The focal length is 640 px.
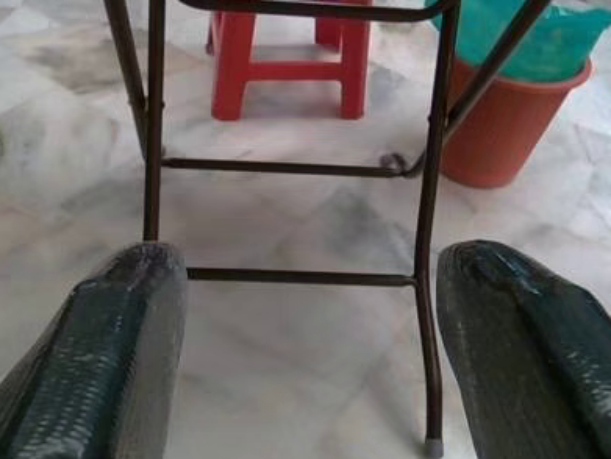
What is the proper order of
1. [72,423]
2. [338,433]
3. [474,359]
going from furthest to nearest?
[338,433], [474,359], [72,423]

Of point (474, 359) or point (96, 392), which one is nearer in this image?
point (96, 392)

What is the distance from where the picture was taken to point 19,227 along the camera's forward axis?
103.8cm

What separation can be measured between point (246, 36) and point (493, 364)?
1.19 meters

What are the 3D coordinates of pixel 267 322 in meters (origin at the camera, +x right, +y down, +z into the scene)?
(-0.058, 0.140, 0.964)

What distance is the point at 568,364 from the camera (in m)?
0.07

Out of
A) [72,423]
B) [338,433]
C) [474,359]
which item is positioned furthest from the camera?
[338,433]

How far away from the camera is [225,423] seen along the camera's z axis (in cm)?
85.0

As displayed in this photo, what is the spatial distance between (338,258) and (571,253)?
1.375ft

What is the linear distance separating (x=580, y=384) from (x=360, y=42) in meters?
1.25

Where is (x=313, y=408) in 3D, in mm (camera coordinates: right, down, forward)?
(9, 245, 880)

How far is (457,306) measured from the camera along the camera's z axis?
97 millimetres

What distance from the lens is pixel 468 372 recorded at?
0.09 meters

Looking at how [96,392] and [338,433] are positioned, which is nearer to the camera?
[96,392]

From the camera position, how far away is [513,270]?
3.31 inches

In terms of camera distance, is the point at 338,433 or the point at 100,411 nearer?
the point at 100,411

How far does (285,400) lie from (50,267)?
42.7 cm

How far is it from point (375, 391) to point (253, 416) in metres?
0.18

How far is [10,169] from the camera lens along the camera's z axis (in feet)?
3.71

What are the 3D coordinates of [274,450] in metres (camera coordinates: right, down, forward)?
(-0.042, 0.289, 0.837)

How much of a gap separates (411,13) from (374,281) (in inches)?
13.36

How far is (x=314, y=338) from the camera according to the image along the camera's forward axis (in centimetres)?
95.5

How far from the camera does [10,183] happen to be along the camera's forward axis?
1.11 metres
